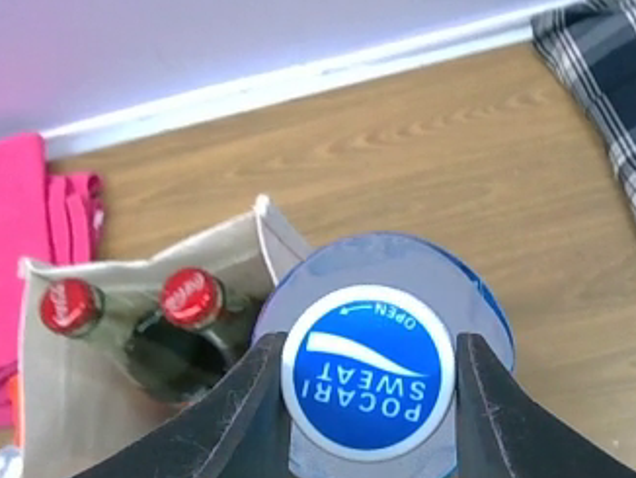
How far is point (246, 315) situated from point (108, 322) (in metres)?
0.070

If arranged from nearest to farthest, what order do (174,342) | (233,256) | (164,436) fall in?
(164,436), (233,256), (174,342)

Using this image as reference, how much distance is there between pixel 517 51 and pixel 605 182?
0.495 feet

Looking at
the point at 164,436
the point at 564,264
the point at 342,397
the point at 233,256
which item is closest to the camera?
the point at 164,436

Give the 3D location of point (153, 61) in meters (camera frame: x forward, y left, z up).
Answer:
(0.731, 0.151, 0.164)

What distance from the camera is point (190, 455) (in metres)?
0.090

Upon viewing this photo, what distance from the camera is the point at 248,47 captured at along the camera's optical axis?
72.2cm

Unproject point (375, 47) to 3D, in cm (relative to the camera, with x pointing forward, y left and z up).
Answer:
(72.2, -5.5, 18.0)

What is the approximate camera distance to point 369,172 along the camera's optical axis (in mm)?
676

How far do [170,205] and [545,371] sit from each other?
1.242 feet

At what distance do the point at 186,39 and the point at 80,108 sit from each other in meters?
0.154

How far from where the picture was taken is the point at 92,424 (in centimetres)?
44.9

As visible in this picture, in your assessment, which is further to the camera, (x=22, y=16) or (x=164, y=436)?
(x=22, y=16)

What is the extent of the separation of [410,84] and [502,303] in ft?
0.738

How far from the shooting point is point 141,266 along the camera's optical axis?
40.1cm

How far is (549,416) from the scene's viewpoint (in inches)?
3.80

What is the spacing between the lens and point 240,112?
29.57 inches

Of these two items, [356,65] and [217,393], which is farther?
[356,65]

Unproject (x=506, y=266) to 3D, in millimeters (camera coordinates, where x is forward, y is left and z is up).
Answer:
(601, -151, -22)

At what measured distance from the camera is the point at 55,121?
0.813 meters

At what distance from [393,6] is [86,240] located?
0.349 meters

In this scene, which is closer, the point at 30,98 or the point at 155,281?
the point at 155,281

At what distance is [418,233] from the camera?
0.639 m
